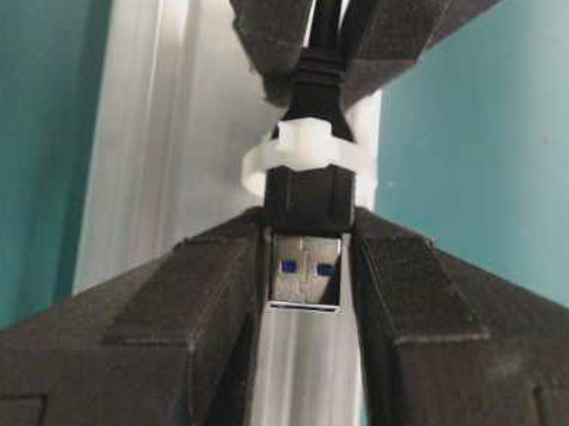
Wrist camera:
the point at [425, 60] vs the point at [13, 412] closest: The point at [13, 412]
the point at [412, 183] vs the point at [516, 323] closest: The point at [516, 323]
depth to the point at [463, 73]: 22.8 cm
